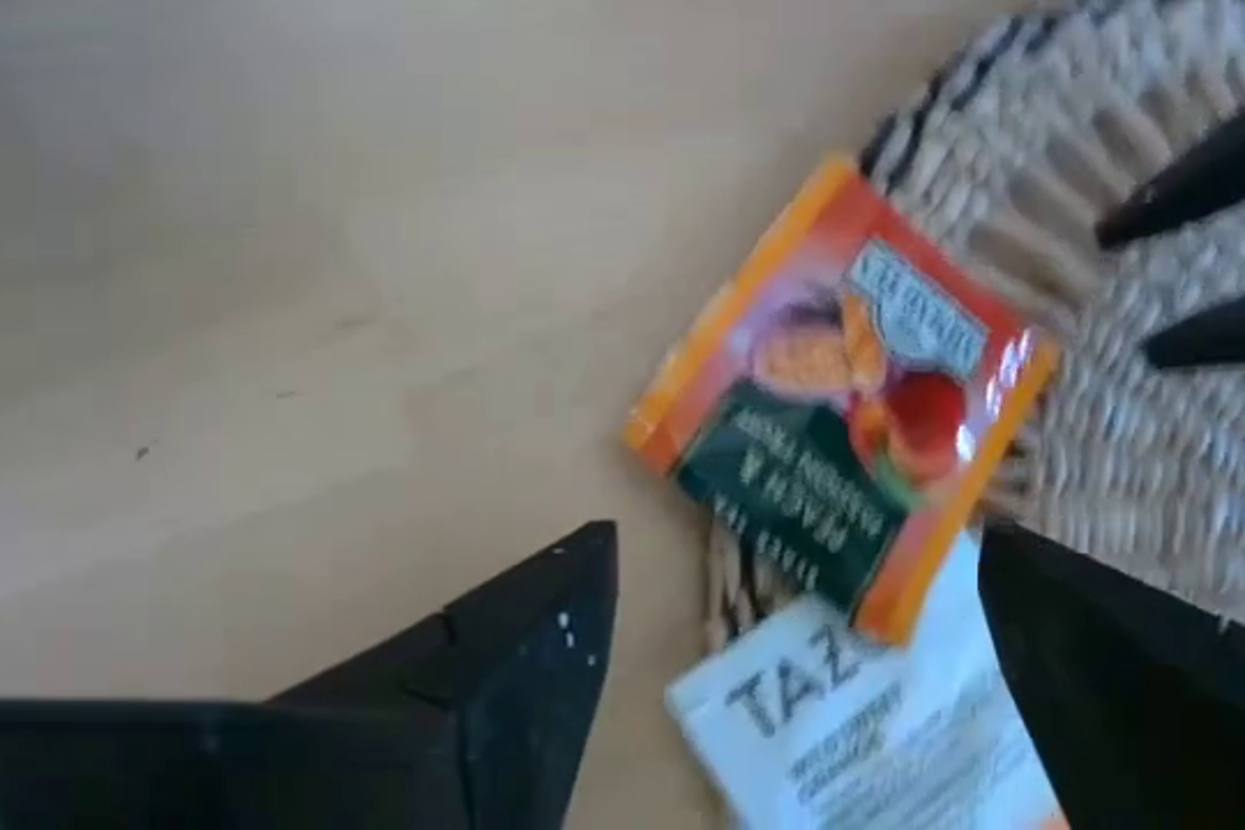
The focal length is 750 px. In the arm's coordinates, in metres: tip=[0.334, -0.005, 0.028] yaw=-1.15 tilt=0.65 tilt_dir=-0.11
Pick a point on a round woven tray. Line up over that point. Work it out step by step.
Round woven tray: pixel (1236, 480)
Where the gripper would land: (704, 556)
Offset right in the image ≈ 0.133 m
Offset up in the image ≈ 0.018 m
Image right, in the arm's axes = (cos(yaw), sin(yaw)) = (cos(-1.15), sin(-1.15)) = (0.408, -0.913)
Image up, in the arm's axes = (-sin(yaw), cos(yaw)) = (0.913, 0.408)
Move = offset right · image right + offset up · image up = 0.133 · (0.408, -0.913) + 0.018 · (0.913, 0.408) = (0.071, -0.114) m
Target = tip + move = (0.334, -0.005) + (0.071, -0.114) = (0.405, -0.119) m
Distance to move = √(0.071² + (-0.114)²) = 0.134 m
Lined up already (within 0.02 m)? 0.134 ≥ 0.02, so no
